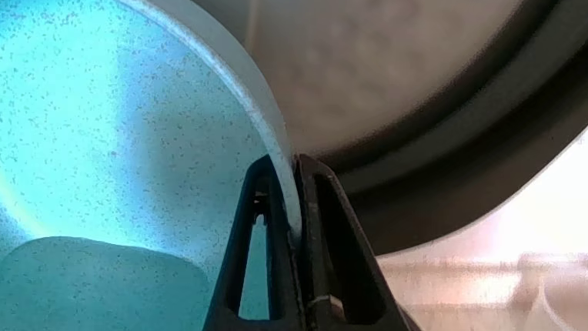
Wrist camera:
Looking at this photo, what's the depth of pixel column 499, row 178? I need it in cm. 18.1 centimeters
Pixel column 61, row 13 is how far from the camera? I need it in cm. 12.6 centimeters
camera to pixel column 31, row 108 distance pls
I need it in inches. 5.6 inches
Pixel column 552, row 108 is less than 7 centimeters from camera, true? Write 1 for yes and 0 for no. 0
